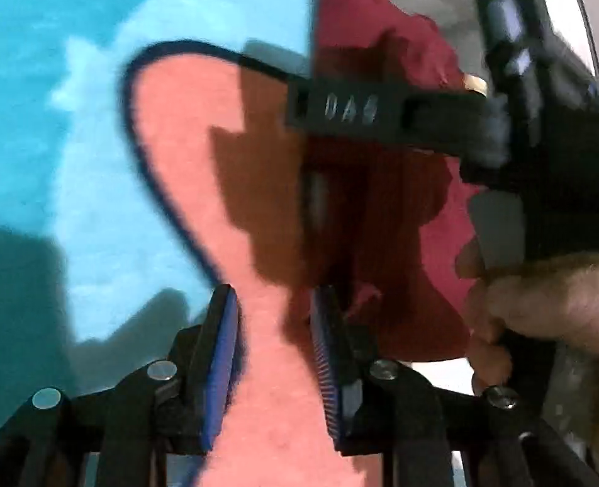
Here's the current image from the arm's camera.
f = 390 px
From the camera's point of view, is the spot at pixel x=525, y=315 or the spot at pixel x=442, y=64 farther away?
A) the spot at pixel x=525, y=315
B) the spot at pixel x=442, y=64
B) the spot at pixel x=442, y=64

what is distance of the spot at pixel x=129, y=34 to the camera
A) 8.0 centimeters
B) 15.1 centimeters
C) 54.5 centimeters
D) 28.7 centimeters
B) 15.1 centimeters

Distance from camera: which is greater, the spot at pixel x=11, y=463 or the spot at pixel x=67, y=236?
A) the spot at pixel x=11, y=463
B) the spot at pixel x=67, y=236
B) the spot at pixel x=67, y=236

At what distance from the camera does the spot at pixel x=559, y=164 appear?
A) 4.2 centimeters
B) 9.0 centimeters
B) 9.0 centimeters

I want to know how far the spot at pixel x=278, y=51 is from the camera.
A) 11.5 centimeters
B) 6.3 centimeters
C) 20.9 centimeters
C) 20.9 centimeters

